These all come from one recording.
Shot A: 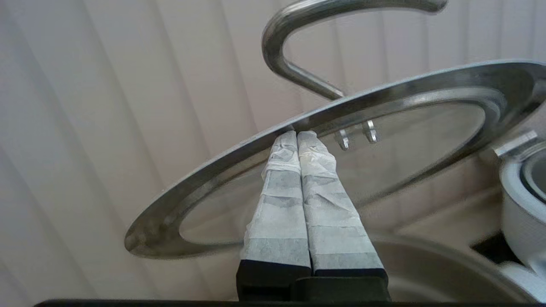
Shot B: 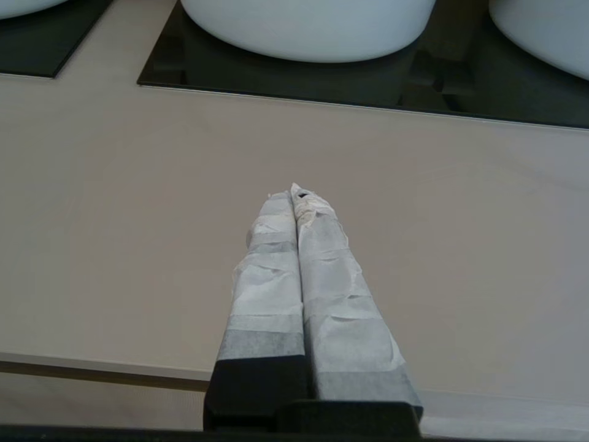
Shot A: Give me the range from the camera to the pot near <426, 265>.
approximately 13.4 inches
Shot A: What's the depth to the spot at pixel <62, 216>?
approximately 14.4 inches
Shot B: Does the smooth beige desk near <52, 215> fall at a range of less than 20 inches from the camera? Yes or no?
yes
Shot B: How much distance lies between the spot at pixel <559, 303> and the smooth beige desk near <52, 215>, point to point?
approximately 10.3 inches
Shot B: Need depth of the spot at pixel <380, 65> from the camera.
approximately 12.4 inches
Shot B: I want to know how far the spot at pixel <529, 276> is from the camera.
approximately 8.2 inches
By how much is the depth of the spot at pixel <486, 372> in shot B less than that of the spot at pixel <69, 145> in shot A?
6.2 inches
